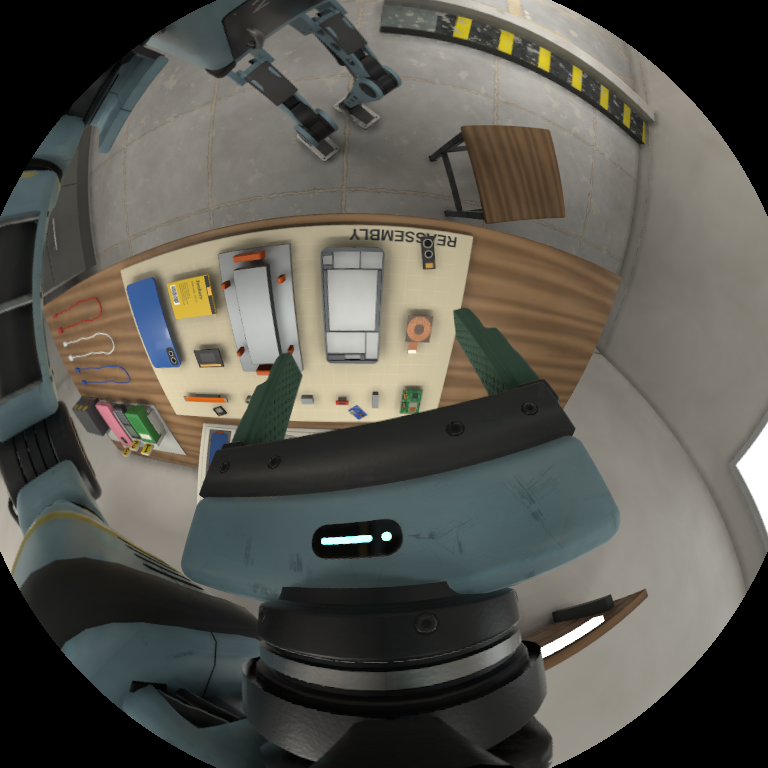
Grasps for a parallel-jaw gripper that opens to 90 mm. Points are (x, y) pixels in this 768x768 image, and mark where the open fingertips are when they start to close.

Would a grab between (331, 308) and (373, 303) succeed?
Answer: No

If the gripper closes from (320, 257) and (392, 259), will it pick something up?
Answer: No

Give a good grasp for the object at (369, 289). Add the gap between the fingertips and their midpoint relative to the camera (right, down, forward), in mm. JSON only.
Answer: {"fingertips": [[319, 306], [386, 306]], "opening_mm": 90, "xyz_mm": [-41, -103, 320]}

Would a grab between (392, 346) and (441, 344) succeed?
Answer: Yes

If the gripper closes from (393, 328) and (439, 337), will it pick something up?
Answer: Yes

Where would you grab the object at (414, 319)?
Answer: [[397, 330], [435, 332]]

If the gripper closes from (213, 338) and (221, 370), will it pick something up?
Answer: Yes

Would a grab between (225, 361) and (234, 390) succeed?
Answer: No

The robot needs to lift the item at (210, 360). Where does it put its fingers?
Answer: [[206, 341], [215, 368]]

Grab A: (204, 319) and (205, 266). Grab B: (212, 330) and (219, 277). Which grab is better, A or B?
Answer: A

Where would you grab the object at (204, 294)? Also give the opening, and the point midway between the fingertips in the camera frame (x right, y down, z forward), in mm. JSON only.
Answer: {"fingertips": [[189, 269], [200, 320]], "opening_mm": 81, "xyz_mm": [-277, -129, 280]}

